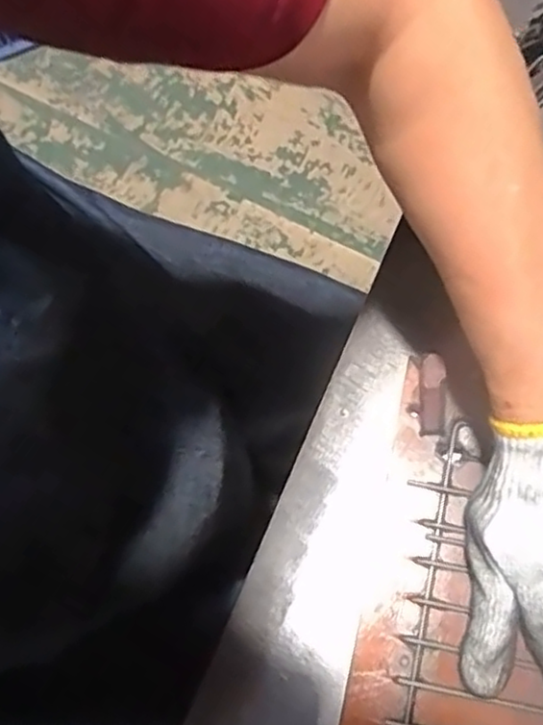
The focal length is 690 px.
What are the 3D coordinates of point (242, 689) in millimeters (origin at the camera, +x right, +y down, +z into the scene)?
(-14, 174, 361)

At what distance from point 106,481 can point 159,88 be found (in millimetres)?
1161

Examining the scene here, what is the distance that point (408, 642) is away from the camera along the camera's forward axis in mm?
341

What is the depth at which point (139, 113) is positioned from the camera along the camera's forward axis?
1343 millimetres

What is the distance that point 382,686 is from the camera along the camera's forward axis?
1.104 feet

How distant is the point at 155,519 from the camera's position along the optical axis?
0.435 meters

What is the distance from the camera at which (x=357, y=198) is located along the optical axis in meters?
1.263

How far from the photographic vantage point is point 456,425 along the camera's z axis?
14.91 inches

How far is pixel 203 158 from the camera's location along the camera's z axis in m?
1.311

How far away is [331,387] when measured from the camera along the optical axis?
414 millimetres

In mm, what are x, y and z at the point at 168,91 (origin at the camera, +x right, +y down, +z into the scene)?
(-184, -506, 1363)

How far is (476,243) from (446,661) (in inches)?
8.22

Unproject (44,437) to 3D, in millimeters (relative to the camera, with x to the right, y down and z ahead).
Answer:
(-91, 32, 297)

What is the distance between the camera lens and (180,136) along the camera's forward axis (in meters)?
1.324
